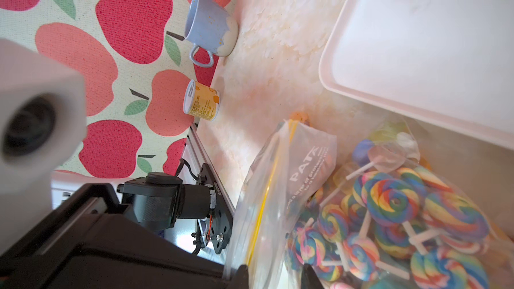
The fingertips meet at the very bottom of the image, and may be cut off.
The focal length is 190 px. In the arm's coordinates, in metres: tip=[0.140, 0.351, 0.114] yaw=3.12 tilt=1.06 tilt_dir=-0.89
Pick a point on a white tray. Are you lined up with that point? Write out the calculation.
White tray: at (446, 62)
Spot straight below the gripper: (334, 263)
Offset right in the picture: about 0.072 m
Offset up in the picture: about 0.129 m
Picture right, in the arm's axes = (cos(yaw), sin(yaw)) = (cos(3.12), sin(3.12)) = (-1.000, 0.022)
Picture up, in the arm's axes = (-sin(yaw), cos(yaw)) = (-0.022, -1.000)
Move = offset right * picture right + offset up * picture up = 0.072 * (-1.000, 0.022) + 0.129 * (-0.022, -1.000) = (-0.075, -0.127) m
New position = tip + move = (0.140, 0.351) + (-0.075, -0.127) = (0.065, 0.224) m
Distance to move = sqrt((-0.075)^2 + (-0.127)^2) = 0.147 m
Lined up (within 0.02 m)? 0.147 >= 0.02, so no
